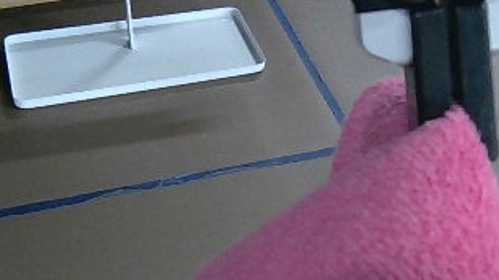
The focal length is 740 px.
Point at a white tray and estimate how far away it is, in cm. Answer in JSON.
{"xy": [66, 64], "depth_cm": 71.3}
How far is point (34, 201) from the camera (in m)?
0.588
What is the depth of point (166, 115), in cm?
67.5
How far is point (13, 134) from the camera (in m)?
0.641
